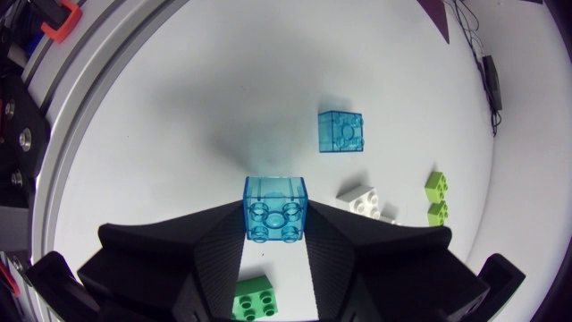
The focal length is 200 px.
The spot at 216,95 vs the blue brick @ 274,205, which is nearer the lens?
The blue brick @ 274,205.
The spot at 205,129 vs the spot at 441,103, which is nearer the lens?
The spot at 205,129.
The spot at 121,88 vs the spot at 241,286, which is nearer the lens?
The spot at 121,88.
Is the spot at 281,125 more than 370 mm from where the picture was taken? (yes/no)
No.
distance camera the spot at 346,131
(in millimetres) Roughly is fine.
146 mm.
